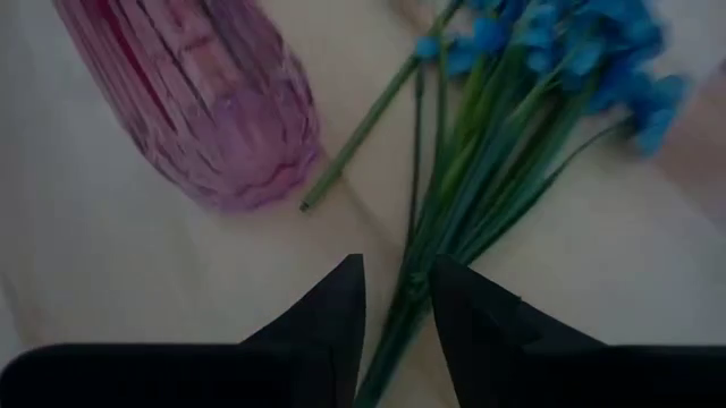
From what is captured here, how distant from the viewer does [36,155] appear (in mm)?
165

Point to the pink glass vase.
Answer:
(210, 102)

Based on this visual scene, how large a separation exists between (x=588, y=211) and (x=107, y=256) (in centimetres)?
19.6

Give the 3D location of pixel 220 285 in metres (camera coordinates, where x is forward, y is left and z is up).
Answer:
(0.143, 0.057, -0.031)

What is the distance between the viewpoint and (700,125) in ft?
0.529

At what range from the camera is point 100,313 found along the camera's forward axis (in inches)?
5.51

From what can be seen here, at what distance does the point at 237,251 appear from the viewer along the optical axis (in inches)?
5.80

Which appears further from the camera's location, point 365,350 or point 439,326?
point 365,350

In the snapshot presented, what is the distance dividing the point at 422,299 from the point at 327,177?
6.4 centimetres

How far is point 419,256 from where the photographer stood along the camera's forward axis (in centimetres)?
13.4

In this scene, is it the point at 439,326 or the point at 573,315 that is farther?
the point at 573,315

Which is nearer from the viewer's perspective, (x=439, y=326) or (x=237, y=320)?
(x=439, y=326)

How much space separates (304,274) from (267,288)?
0.015 meters

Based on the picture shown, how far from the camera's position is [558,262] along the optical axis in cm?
14.2

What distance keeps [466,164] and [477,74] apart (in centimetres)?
4.2

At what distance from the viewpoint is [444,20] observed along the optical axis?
0.603 feet

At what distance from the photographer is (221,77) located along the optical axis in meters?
0.111

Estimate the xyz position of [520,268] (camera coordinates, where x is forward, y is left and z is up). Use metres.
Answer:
(0.142, -0.059, -0.024)
